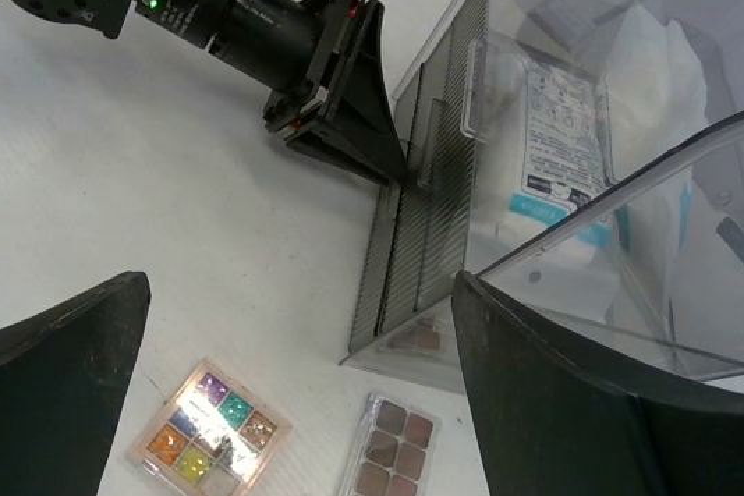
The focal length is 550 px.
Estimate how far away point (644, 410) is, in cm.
6.3
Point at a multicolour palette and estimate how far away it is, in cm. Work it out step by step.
Pixel: (212, 440)
Endpoints: (166, 406), (257, 476)
Apparent span = sqrt((257 - 166)**2 + (476 - 406)**2) = 115 px
True span ~ 6.9 cm
Distance from the camera = focal length * true span / apparent span = 550 * 6.9 / 115 = 33.0 cm
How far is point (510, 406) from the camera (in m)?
0.106
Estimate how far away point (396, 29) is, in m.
0.536
